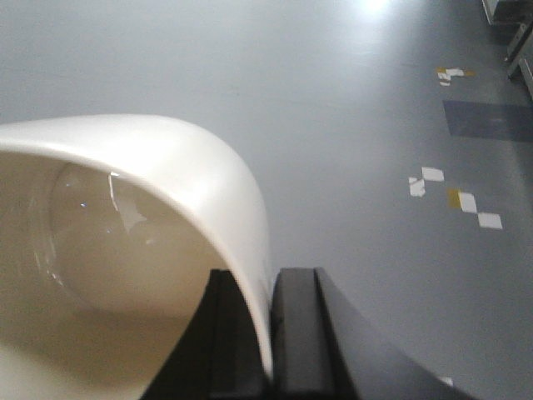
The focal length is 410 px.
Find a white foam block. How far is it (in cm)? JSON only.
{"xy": [489, 220], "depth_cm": 129.0}
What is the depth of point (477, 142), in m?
1.473
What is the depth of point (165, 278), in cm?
17.3
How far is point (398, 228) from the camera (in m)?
1.274
